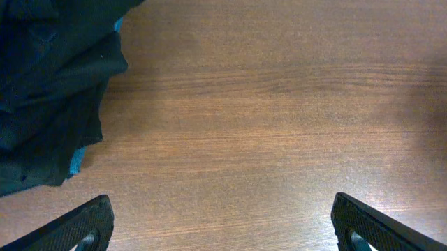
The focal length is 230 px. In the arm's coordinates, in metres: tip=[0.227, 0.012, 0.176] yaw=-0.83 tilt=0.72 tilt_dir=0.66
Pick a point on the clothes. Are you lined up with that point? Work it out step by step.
Clothes: at (49, 83)
Going straight down, the gripper lands at: (211, 192)
Offset right in the image ~ -0.137 m
Offset up in the image ~ 0.086 m
Image right, in the arm's axes = (cos(yaw), sin(yaw)) = (cos(-0.83), sin(-0.83)) = (0.675, -0.738)
Image up, in the arm's axes = (-sin(yaw), cos(yaw)) = (0.738, 0.675)
Move = offset right * image right + offset up * image up = -0.137 * (0.675, -0.738) + 0.086 * (0.738, 0.675) = (-0.029, 0.159) m
New position = tip + move = (0.227, 0.012) + (-0.029, 0.159) = (0.198, 0.171) m
Length of the move = sqrt((-0.029)**2 + 0.159**2) = 0.162 m
Lined up (within 0.02 m)? 0.162 >= 0.02, so no
